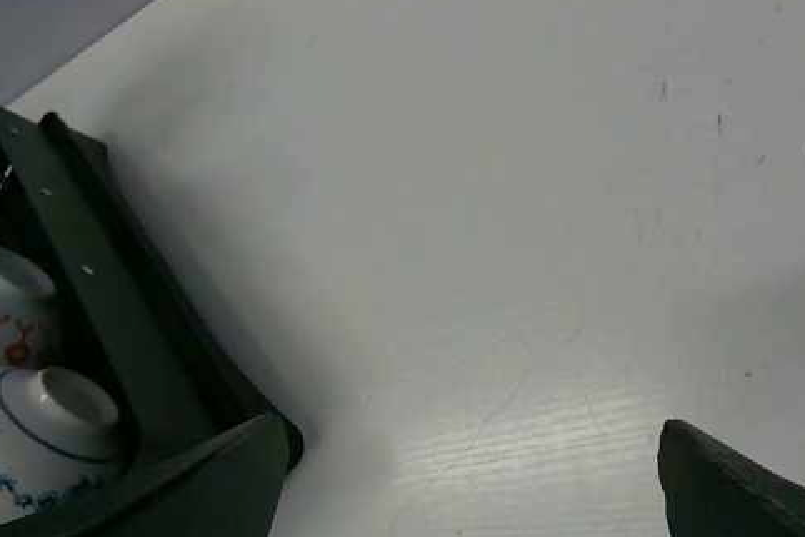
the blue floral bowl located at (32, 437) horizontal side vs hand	Left
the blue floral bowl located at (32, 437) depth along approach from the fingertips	10 cm
